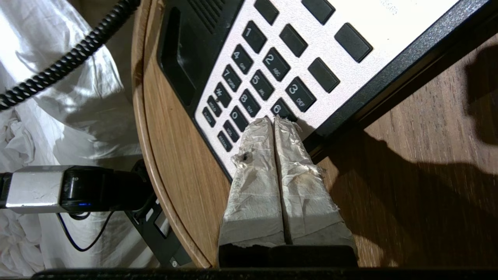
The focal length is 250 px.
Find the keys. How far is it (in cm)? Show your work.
Location: (257, 83)
Endpoints: (253, 74), (270, 95)
Apparent size = √((270 - 253)² + (95 - 74)²) = 27 px
Actual size ≈ 1.5 cm
Depth = focal length × actual size / apparent size = 250 × 1.5 / 27 = 13.9 cm
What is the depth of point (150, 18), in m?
0.275
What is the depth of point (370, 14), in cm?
8.7
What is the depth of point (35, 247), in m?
1.356
